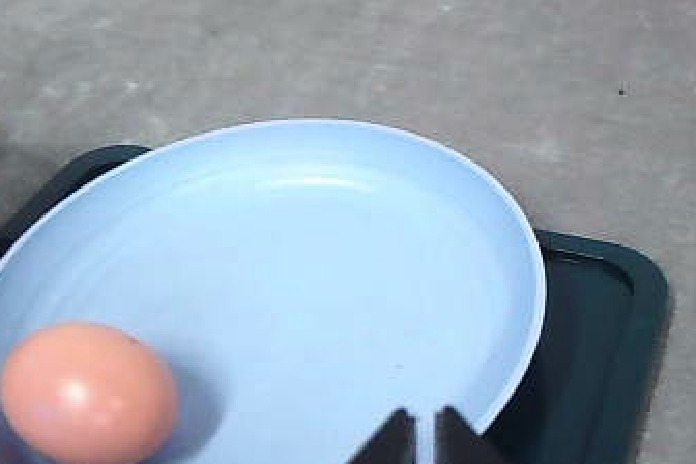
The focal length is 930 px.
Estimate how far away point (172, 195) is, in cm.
38.6
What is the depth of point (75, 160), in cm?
43.1
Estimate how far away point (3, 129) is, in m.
0.466
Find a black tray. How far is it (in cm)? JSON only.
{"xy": [572, 421], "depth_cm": 31.1}
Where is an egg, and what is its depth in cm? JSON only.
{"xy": [88, 394], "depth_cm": 27.9}
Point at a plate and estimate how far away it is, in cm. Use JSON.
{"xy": [324, 274], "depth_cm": 36.2}
